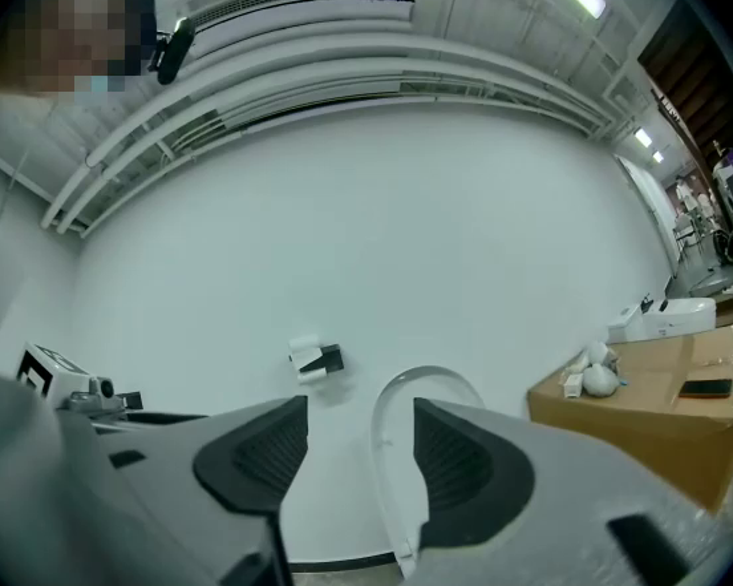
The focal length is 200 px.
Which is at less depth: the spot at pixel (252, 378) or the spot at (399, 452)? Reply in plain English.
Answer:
The spot at (399, 452), by the look of it.
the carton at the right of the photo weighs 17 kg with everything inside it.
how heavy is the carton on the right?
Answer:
it weighs 17 kg.
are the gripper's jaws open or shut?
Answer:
they're open, with a clear gap between them.
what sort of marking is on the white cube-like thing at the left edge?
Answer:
it has a bold, blocky black pattern on its white side.
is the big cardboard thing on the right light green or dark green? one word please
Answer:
brown
